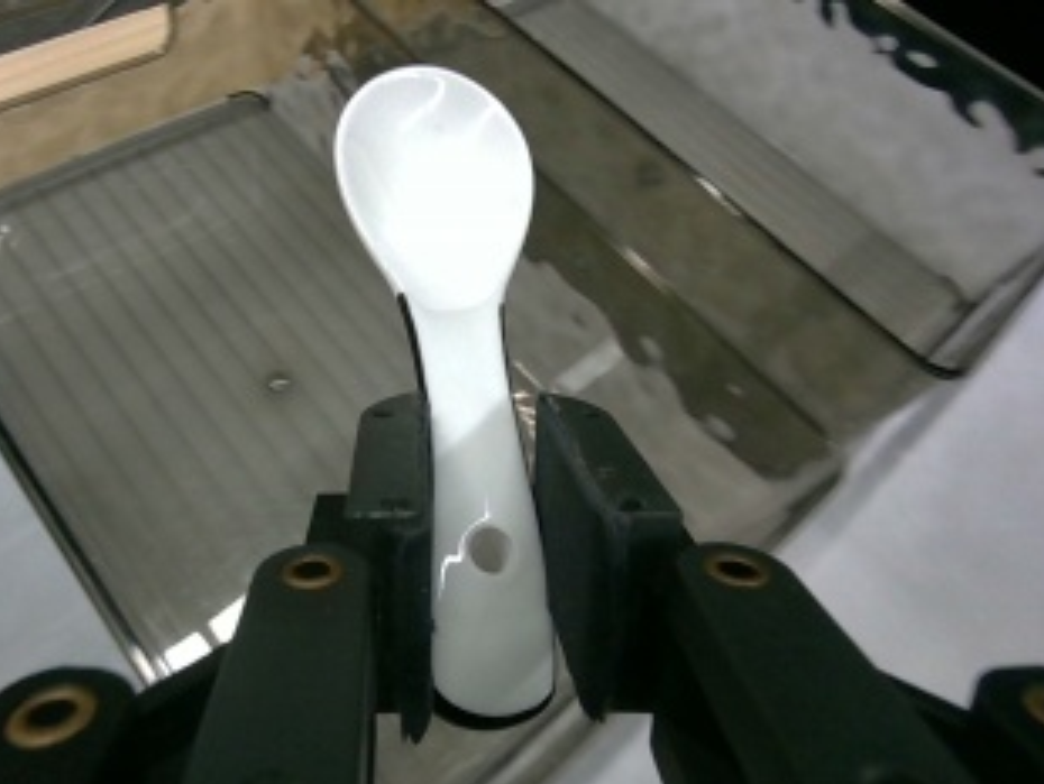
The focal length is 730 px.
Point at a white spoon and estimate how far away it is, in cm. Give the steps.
Position in the image: (432, 156)
Edge pixels: (415, 69), (536, 704)
Size in pixels = sqrt((536 - 415)^2 + (704 - 69)^2) = 646 px
Actual size ≈ 9.9 cm
Depth = focal length * actual size / size in pixels = 730 * 9.9 / 646 = 11.2 cm
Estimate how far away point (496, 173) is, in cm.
11.4
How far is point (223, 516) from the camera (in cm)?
21.9
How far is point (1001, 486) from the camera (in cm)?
27.0
